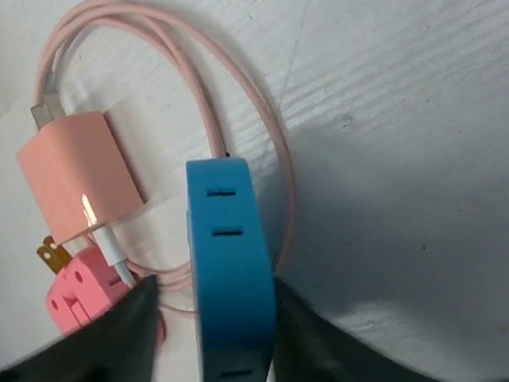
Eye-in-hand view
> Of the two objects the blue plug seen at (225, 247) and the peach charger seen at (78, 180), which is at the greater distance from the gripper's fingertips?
the peach charger
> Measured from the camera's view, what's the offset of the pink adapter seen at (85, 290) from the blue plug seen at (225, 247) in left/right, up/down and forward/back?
6.1 cm to the left, 2.3 cm down, 10.8 cm forward
